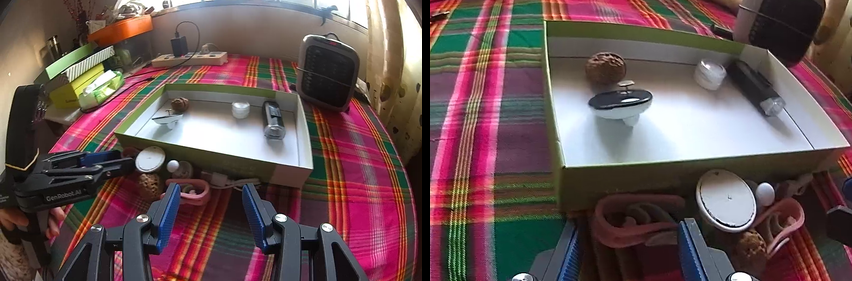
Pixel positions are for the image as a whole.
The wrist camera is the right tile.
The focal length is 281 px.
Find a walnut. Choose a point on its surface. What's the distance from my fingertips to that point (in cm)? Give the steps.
Where the fingertips would meet: pixel (629, 228), depth ~ 13.1 cm
Walnut: pixel (605, 67), depth ~ 19.1 cm
Ahead = object depth - fingertip depth = 19.1 - 13.1 = 6.0 cm
Right of the fingertips ~ -1.7 cm
Down from the fingertips ~ -9.6 cm
Total distance = sqrt(ahead**2 + right**2 + down**2) = sqrt(6.0**2 + (-1.7)**2 + (-9.6)**2) = 11.4 cm
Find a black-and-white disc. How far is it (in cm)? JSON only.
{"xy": [621, 103], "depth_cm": 16.4}
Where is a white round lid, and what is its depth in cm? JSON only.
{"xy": [727, 199], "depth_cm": 12.6}
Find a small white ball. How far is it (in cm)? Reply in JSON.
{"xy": [765, 194], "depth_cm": 13.7}
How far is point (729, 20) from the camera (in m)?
0.44
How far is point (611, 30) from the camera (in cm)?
21.5
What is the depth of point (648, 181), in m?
0.13
